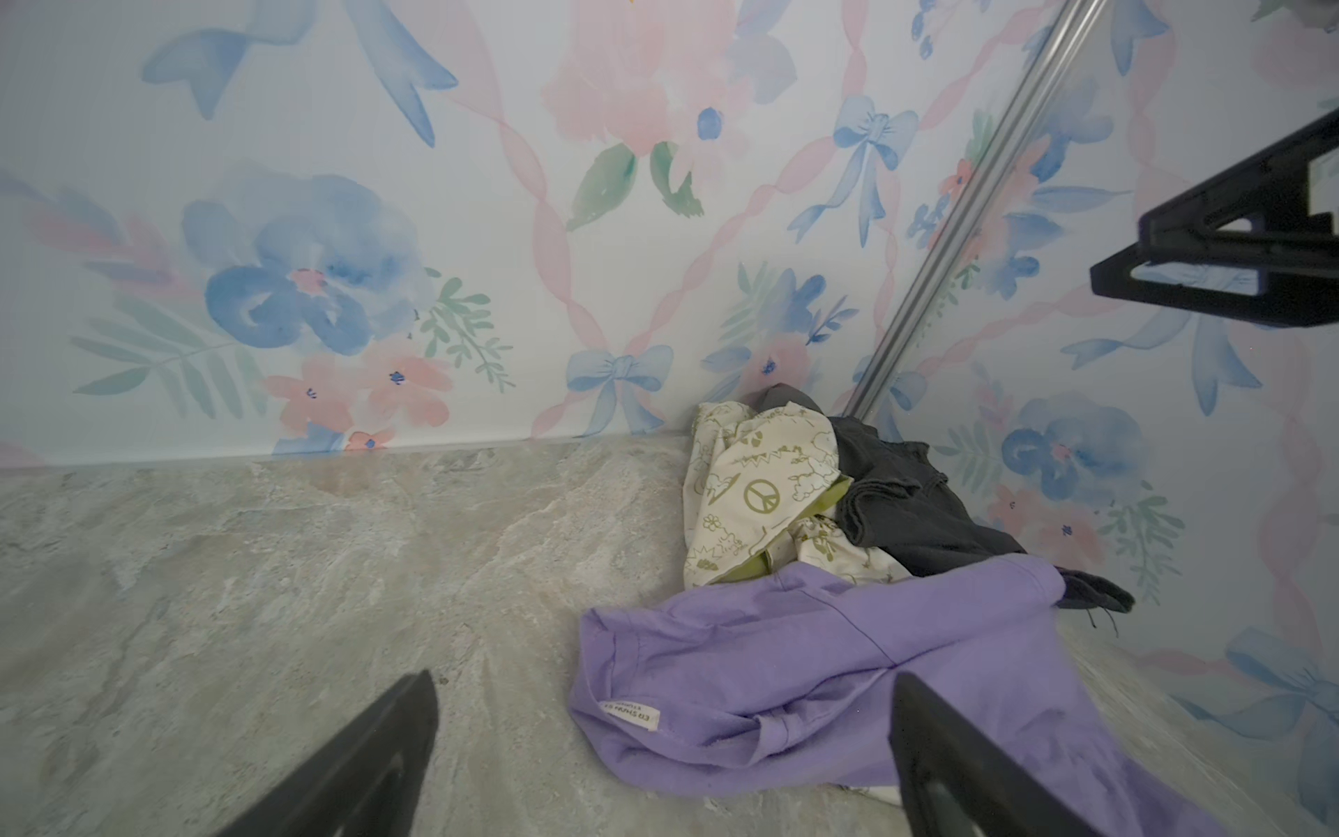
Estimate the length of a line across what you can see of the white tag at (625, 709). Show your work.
True size: about 3.6 cm
Edges: (605, 701), (658, 722)
Size in the image = sqrt((658 - 605)^2 + (722 - 701)^2) = 57 px
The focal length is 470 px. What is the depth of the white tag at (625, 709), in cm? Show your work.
Depth = focal length * true size / size in the image = 470 * 3.6 / 57 = 29.7 cm
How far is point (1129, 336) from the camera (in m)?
0.58
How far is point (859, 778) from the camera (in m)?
0.30
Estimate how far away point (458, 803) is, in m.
0.25
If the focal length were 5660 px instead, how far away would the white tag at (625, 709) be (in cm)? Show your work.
Depth = focal length * true size / size in the image = 5660 * 3.6 / 57 = 357.5 cm
